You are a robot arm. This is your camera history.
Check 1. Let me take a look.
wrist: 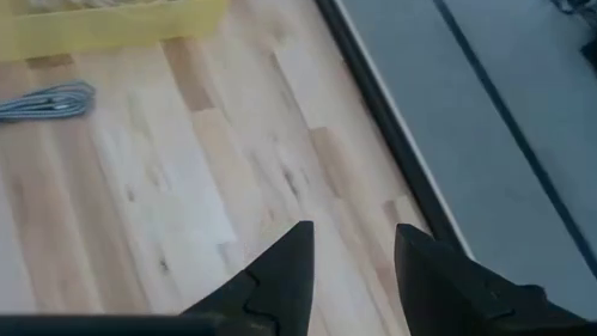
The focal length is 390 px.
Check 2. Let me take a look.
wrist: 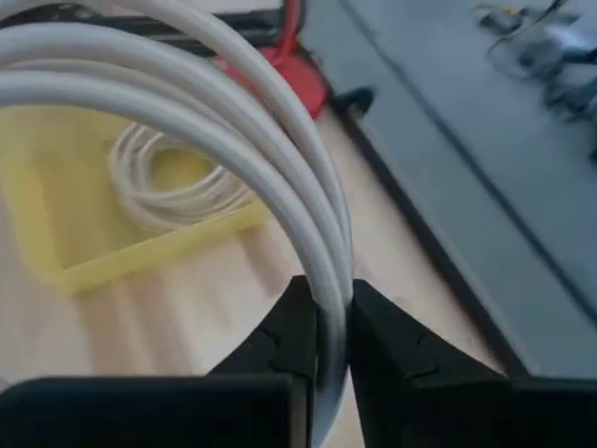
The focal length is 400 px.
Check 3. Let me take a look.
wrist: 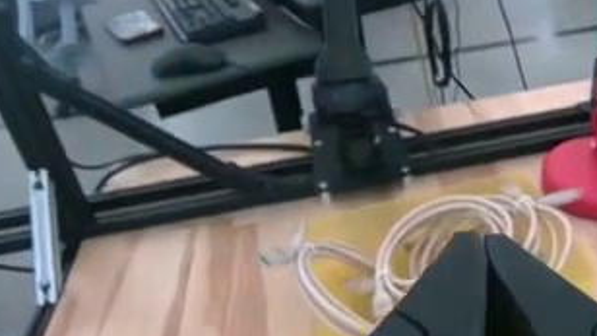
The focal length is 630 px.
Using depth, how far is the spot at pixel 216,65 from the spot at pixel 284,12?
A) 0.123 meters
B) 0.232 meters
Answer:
B
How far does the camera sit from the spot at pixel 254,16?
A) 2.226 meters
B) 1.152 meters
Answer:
B
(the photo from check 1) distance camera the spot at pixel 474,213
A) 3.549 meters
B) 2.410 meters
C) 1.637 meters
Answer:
C
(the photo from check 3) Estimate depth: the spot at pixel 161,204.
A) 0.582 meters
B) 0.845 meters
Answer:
B
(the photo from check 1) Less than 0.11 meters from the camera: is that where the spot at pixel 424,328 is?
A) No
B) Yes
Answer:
B
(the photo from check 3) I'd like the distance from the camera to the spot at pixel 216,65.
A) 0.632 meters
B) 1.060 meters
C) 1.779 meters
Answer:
B
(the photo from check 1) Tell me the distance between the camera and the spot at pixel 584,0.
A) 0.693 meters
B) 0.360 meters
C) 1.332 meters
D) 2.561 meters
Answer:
D
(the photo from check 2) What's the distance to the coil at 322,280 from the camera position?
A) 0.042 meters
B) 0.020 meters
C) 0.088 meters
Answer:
C
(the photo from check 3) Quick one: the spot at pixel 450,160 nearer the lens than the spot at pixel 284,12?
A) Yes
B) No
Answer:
A
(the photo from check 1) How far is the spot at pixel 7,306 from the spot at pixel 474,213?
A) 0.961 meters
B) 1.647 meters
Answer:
B
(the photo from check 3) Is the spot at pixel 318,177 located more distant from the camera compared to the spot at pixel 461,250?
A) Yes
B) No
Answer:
A
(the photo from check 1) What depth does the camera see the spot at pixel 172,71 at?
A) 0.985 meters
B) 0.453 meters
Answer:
B
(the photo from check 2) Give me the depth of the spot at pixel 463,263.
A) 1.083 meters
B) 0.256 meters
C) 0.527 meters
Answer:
C
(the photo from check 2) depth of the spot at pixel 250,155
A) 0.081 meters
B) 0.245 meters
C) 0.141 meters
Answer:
A
